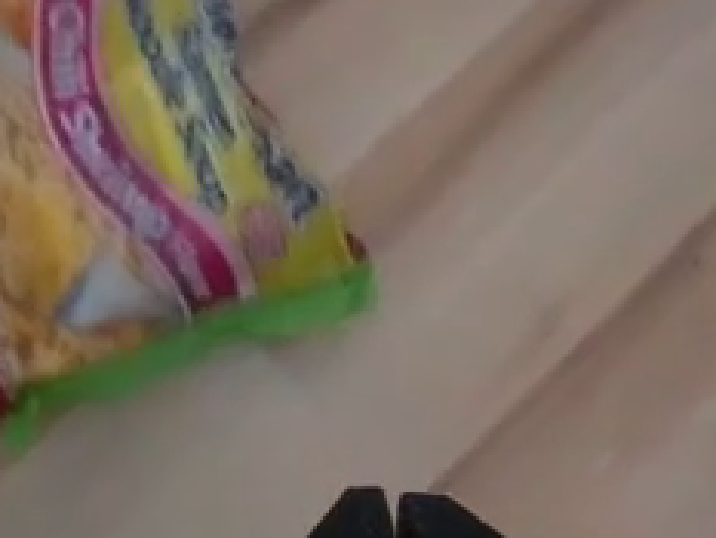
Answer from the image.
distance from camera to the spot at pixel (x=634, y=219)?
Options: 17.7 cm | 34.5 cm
34.5 cm
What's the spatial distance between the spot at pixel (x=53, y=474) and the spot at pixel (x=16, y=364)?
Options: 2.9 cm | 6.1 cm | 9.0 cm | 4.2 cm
4.2 cm
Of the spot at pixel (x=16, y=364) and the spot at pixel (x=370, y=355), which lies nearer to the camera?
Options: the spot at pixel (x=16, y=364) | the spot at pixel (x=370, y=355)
the spot at pixel (x=16, y=364)
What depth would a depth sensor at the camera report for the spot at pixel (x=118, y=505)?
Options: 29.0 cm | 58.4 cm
29.0 cm
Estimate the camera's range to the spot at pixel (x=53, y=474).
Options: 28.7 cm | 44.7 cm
28.7 cm
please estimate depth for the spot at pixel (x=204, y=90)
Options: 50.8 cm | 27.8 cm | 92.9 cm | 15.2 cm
27.8 cm
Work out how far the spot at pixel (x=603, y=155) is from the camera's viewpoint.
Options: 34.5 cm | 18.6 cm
34.5 cm
